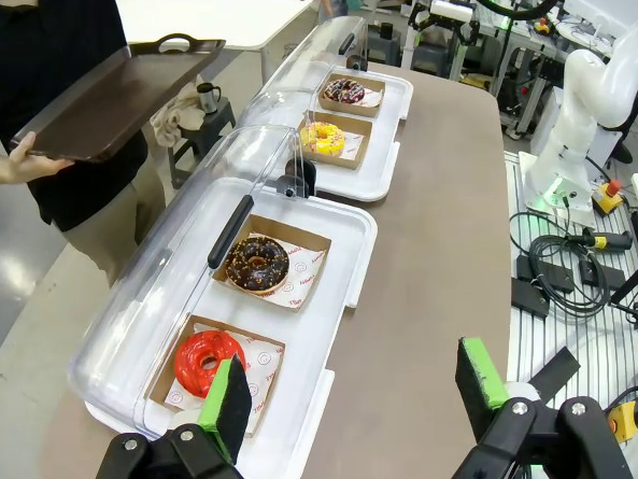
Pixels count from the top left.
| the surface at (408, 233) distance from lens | 64.9 centimetres |
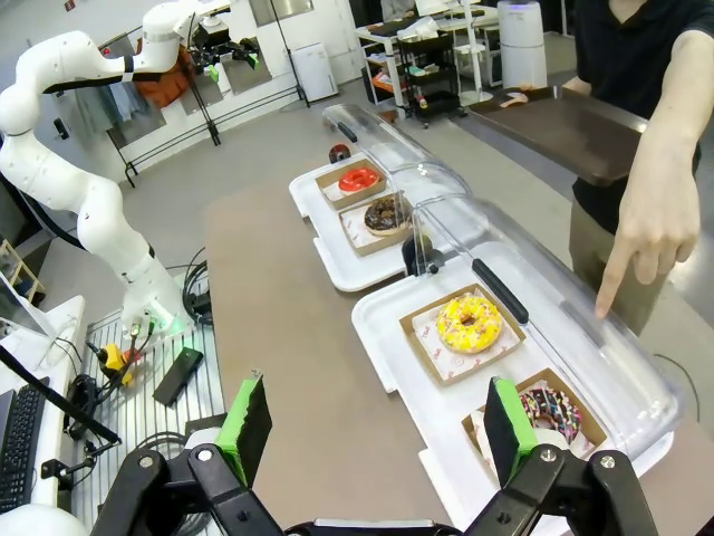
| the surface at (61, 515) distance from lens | 29.4 centimetres |
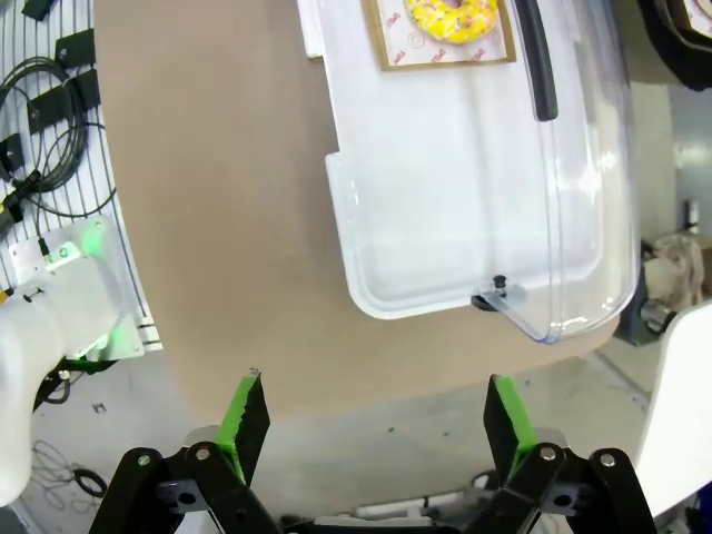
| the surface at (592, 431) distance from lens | 173.9 centimetres |
